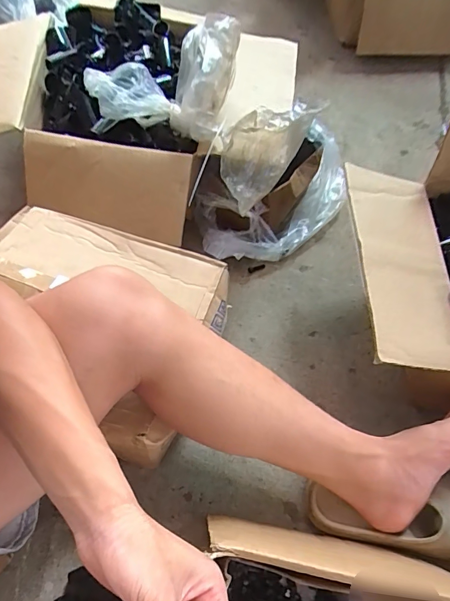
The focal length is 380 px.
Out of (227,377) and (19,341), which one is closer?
(19,341)

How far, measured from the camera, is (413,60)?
1.046m

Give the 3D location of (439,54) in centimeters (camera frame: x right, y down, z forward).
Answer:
(45.2, -49.4, 103.8)

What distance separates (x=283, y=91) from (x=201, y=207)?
10.43 inches

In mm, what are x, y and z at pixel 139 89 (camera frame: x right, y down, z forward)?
(-140, -307, 685)

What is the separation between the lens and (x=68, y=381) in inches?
11.72

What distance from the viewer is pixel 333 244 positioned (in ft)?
2.432

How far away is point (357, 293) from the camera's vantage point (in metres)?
0.698

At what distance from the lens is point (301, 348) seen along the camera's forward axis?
0.642m

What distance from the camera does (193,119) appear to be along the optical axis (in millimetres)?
654

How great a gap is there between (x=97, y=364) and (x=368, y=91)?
34.80 inches

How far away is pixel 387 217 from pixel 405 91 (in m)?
0.523

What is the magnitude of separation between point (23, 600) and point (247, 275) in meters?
0.598

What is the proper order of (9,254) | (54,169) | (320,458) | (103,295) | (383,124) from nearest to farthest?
(103,295), (320,458), (9,254), (54,169), (383,124)

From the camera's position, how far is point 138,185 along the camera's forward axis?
65.6cm

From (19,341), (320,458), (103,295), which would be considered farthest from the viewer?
(320,458)

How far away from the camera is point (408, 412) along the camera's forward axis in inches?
23.67

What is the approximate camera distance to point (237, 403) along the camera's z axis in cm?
40.6

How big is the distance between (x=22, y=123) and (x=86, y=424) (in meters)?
0.579

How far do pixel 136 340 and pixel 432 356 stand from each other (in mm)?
346

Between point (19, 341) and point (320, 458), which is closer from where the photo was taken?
point (19, 341)

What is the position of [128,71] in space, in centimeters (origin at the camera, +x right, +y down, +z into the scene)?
(-15.6, -33.1, 68.3)

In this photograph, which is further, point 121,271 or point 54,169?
point 54,169
